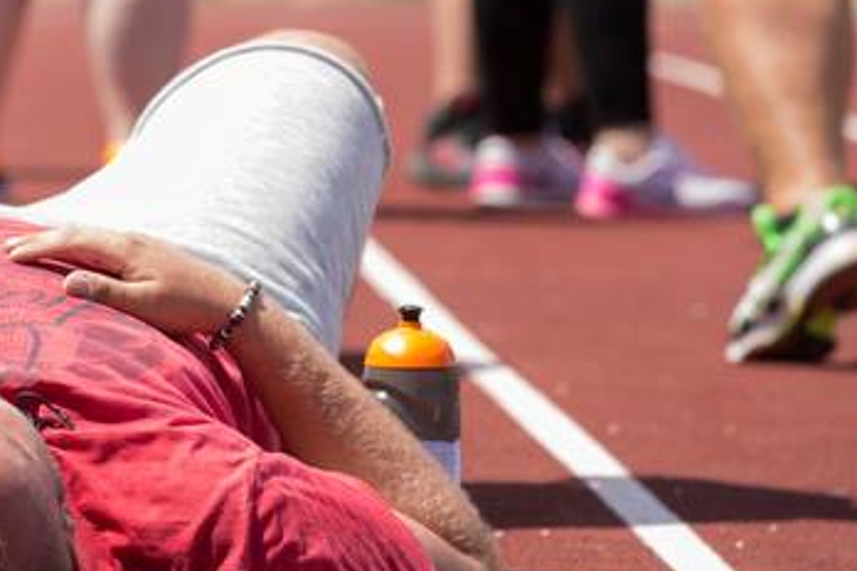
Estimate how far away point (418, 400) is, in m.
9.44
